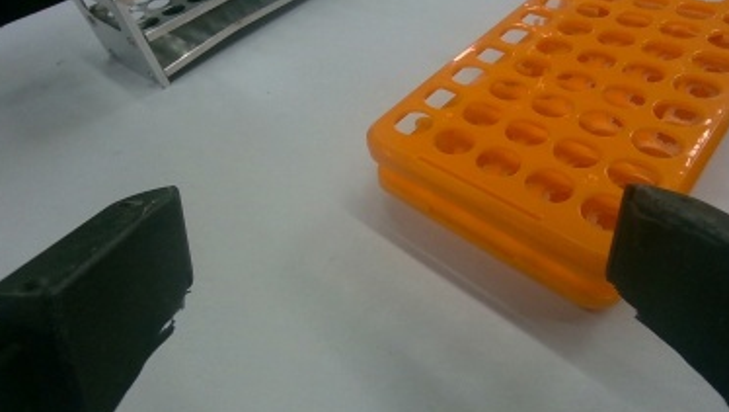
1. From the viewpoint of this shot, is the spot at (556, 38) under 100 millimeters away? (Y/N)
N.
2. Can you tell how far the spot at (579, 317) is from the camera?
176 millimeters, roughly.
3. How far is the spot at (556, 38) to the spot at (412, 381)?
Estimated: 189 millimeters.
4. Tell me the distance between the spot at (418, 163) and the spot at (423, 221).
Roughly 48 millimeters in a straight line.
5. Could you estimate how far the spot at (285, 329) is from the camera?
About 191 millimeters from the camera.
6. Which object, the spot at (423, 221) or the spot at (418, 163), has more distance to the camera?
The spot at (423, 221) is deeper.
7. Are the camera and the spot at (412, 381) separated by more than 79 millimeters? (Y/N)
Y.
